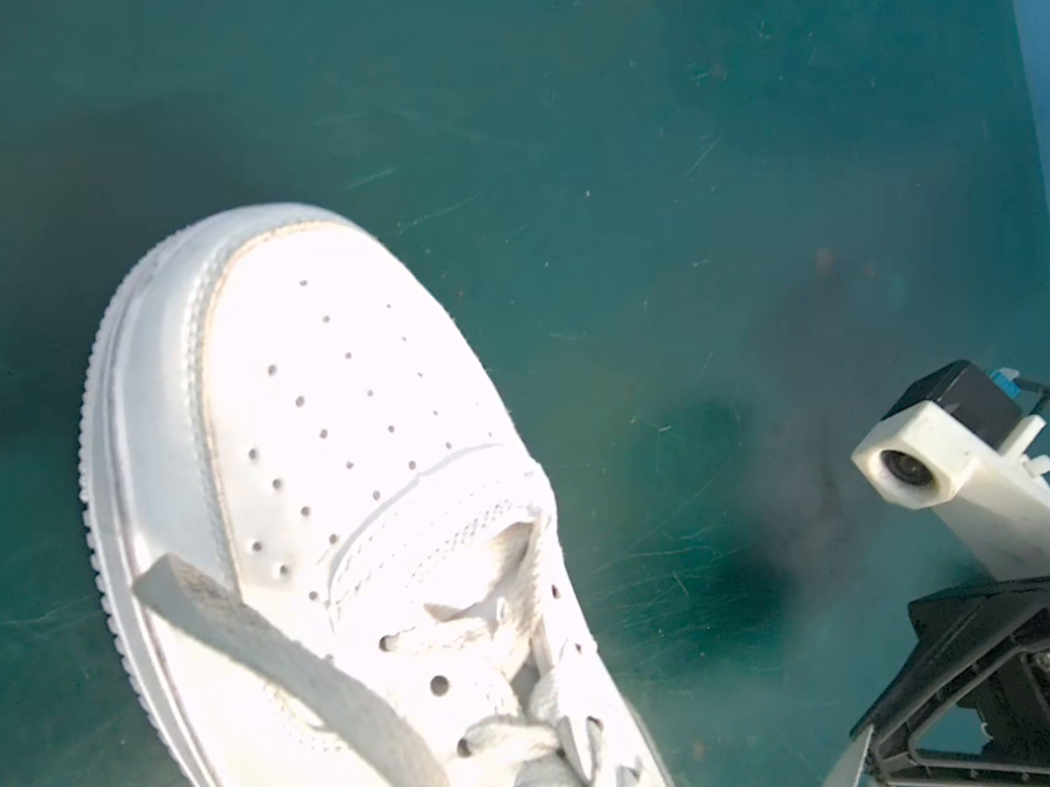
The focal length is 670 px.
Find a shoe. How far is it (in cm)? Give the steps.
Position in the image: (355, 639)
Edge pixels: (176, 759), (563, 568)
Size in the image = √((563 − 176)² + (759 − 568)²) = 432 px
True size ≈ 9.6 cm
Distance = focal length × true size ÷ size in the image = 670 × 9.6 ÷ 432 = 14.9 cm
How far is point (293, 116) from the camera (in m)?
0.190
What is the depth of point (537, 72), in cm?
23.5
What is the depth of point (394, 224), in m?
0.205
